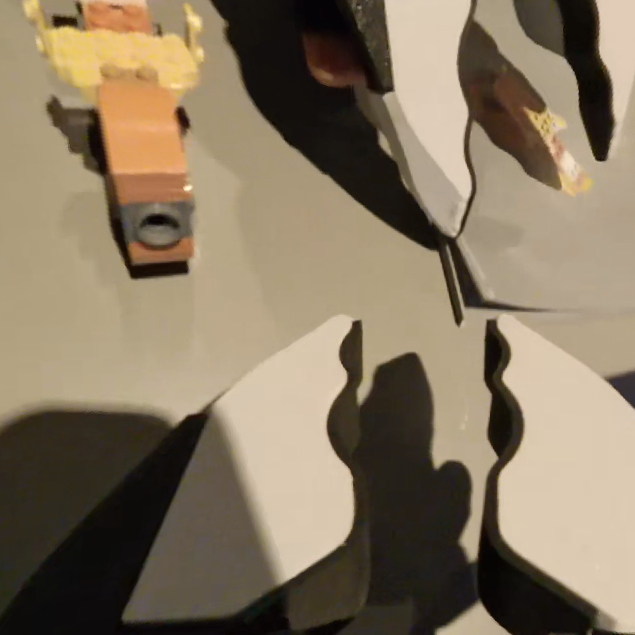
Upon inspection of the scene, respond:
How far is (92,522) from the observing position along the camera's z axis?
0.261 ft

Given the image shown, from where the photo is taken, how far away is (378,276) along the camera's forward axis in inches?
7.70

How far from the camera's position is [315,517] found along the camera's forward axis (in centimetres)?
7.4

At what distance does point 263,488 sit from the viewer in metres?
0.081

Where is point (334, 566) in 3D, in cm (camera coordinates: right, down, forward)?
(0.3, 3.2, 6.8)

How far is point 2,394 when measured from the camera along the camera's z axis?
0.161 metres

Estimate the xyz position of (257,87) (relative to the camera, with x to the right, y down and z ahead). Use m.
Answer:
(-0.018, -0.084, 0.215)

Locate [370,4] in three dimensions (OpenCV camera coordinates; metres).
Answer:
(0.016, -0.080, 0.146)

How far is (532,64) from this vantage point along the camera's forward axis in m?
0.249

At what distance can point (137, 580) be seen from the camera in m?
0.070

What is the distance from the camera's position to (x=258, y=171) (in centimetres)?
20.2

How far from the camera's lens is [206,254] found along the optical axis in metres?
0.187
